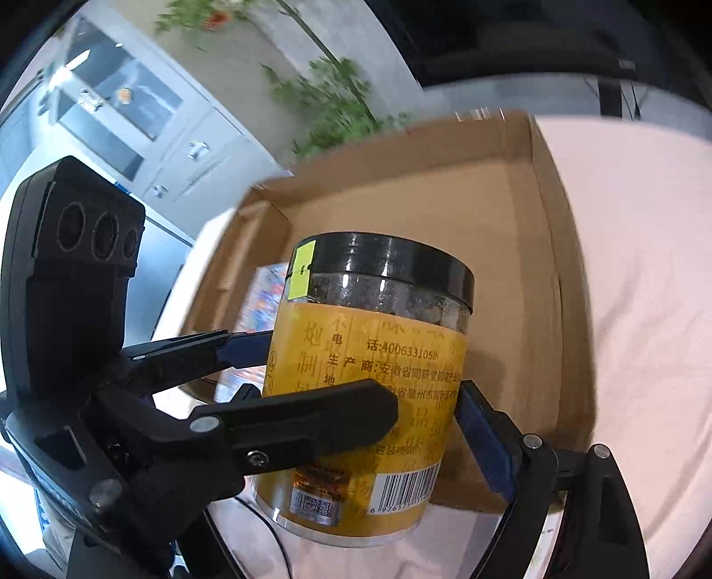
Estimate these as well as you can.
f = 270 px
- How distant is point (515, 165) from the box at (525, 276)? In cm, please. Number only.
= 15
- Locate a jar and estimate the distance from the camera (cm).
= (371, 327), 9 cm
